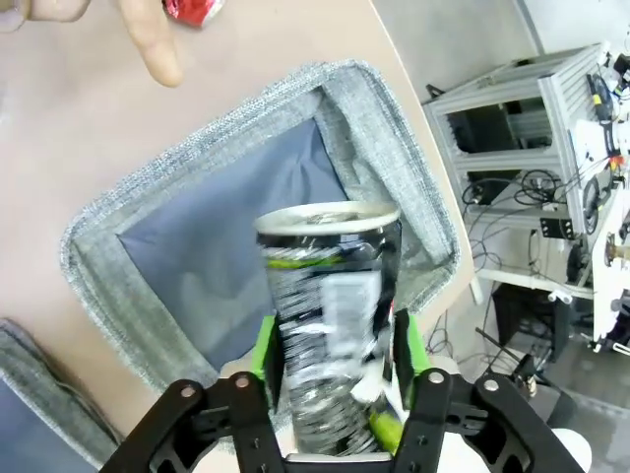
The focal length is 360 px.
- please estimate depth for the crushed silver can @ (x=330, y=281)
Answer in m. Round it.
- 0.11m
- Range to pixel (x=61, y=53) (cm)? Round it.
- 22cm
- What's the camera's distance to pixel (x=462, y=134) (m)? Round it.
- 1.44m
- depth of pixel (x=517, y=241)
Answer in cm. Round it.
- 204cm
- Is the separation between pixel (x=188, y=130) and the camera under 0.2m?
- no
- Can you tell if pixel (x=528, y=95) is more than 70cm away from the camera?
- yes
